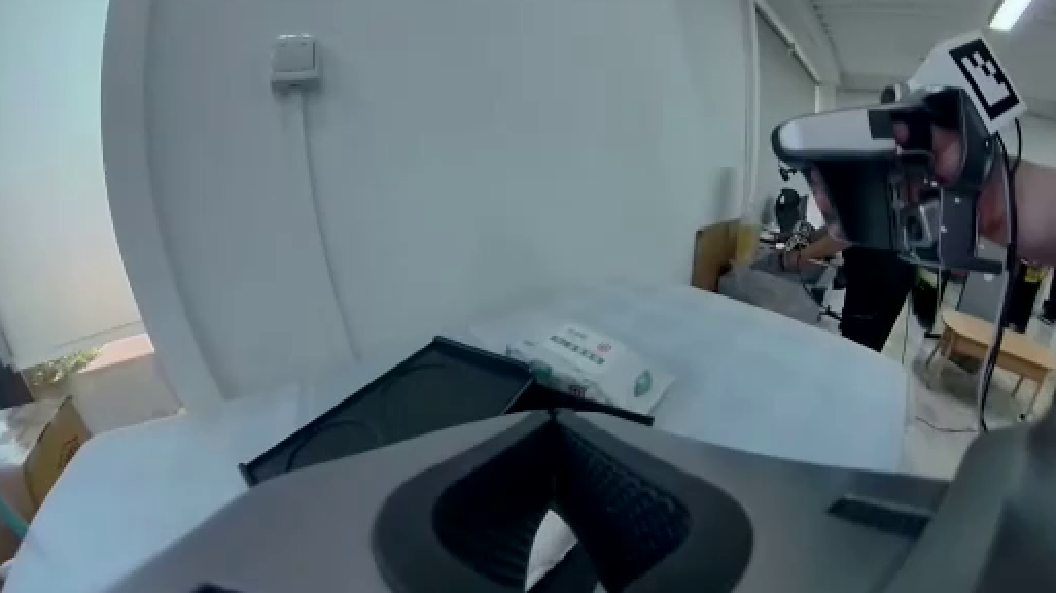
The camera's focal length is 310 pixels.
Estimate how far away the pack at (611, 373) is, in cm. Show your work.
Physical size ≈ 19.0 cm
Edges: (518, 336), (664, 394)
Size in pixels = √((664 − 518)² + (394 − 336)²) = 157 px
Depth = focal length × physical size ÷ size in pixels = 310 × 19.0 ÷ 157 = 37.5 cm
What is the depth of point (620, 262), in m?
1.011
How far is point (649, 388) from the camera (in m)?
0.317
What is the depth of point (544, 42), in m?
0.671
